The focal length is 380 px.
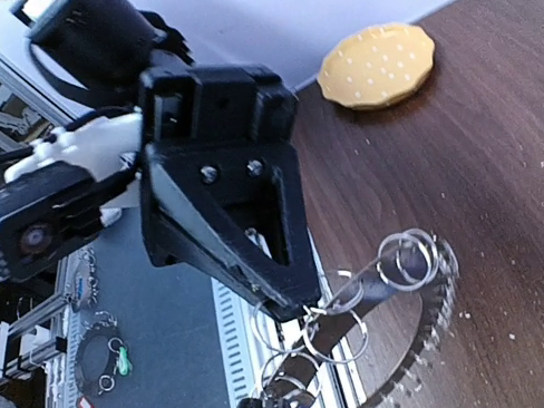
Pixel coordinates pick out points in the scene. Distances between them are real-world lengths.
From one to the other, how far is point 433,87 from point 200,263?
465mm

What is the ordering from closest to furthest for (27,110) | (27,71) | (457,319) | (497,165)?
(457,319)
(497,165)
(27,71)
(27,110)

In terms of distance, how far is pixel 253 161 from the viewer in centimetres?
16.2

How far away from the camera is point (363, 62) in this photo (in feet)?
1.89

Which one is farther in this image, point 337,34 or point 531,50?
point 337,34

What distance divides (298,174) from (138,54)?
0.12 metres

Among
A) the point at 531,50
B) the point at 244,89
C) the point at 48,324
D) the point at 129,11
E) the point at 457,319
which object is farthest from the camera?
the point at 48,324

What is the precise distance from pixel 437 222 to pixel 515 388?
19.6cm

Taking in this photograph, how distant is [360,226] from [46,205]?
371mm

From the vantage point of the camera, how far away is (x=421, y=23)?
0.57 m

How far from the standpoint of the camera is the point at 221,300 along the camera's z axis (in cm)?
49.2

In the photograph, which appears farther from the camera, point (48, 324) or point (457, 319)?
point (48, 324)

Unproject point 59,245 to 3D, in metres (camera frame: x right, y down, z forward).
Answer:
(-0.087, 0.017, 0.138)

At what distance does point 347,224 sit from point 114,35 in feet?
1.15

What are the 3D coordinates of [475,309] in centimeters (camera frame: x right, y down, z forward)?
(19.8, 10.1, 32.2)

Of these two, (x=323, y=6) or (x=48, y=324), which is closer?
(x=323, y=6)

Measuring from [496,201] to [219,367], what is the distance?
379mm

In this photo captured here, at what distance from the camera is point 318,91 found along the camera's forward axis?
2.020 feet

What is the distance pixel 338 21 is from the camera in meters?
0.64

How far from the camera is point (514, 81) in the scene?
0.42 metres

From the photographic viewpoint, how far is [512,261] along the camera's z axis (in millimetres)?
324

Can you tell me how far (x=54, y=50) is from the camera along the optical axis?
0.556 ft

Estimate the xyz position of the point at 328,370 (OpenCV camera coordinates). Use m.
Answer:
(0.061, 0.176, 0.372)
